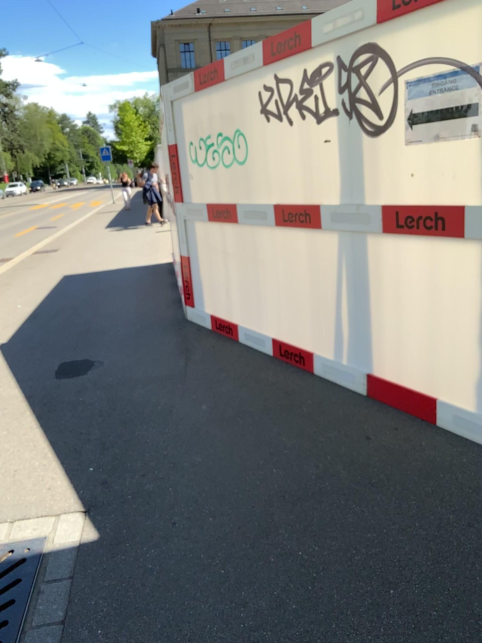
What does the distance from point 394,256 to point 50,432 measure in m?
2.19

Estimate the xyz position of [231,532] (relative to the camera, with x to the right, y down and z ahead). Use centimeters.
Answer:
(-4, 85, 215)

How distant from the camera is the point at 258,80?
11.5 ft

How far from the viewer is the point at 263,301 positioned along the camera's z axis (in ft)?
13.4

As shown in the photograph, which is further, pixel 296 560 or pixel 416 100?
pixel 416 100

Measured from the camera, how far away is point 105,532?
223 centimetres

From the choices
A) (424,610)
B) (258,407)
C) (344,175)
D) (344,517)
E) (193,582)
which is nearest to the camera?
(424,610)

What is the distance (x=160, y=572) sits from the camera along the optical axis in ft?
6.49

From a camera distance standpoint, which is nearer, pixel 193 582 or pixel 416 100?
pixel 193 582

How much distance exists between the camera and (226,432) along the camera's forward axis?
9.71 ft

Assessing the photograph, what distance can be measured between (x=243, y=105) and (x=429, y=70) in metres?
1.59

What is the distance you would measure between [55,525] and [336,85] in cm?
258

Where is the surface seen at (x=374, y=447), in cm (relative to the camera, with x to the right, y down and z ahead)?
(65, 63, 266)

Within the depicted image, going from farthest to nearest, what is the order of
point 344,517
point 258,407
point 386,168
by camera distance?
point 258,407
point 386,168
point 344,517

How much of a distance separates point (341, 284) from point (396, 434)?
968 mm

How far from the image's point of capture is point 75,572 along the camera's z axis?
6.67 feet

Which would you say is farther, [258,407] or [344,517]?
[258,407]

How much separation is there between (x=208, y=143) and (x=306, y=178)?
49.7 inches

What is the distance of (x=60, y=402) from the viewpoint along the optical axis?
141 inches

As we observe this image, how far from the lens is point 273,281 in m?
3.91

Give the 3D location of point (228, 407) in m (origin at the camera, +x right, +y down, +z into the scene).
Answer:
(-0.08, 0.53, 3.28)

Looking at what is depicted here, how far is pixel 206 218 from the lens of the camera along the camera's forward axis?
181 inches

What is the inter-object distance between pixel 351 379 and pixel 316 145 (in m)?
1.43
